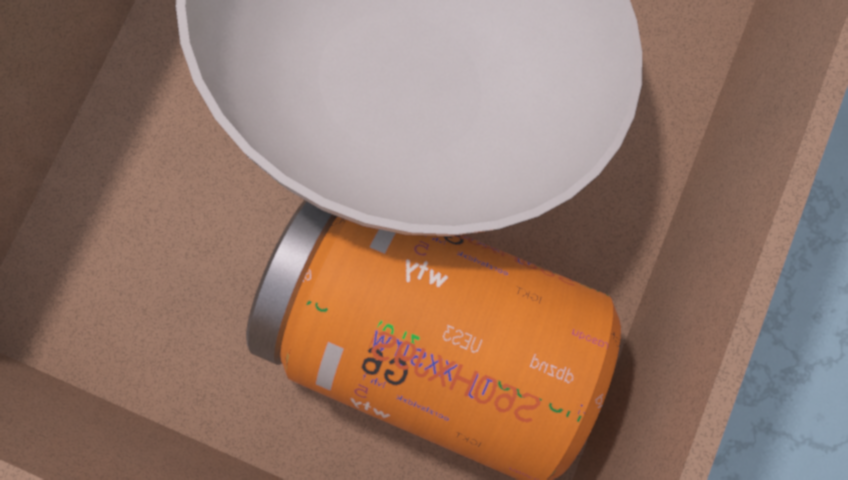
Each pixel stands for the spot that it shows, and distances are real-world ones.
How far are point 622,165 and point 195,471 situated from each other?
0.23 m

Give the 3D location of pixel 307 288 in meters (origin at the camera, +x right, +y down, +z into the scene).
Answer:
(-0.042, 0.018, 0.261)

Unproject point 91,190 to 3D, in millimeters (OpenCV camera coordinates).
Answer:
(-160, -24, 348)

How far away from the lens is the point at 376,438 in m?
0.33

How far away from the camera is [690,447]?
21.7 cm

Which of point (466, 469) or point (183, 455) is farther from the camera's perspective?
point (466, 469)

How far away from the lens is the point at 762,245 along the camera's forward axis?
0.744 ft

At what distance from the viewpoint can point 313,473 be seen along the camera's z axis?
32.9 centimetres

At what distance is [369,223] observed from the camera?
24.1cm

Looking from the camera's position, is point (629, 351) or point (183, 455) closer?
point (183, 455)

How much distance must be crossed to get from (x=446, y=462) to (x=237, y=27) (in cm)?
20.9

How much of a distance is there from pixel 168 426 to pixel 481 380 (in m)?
0.16

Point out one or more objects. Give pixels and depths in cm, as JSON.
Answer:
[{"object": "jar", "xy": [439, 339], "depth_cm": 25.6}]

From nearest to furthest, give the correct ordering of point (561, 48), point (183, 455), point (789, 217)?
point (789, 217), point (183, 455), point (561, 48)

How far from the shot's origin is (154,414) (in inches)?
13.11

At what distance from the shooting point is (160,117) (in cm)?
35.3

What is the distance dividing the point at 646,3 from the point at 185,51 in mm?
229

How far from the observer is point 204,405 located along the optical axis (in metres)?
0.33
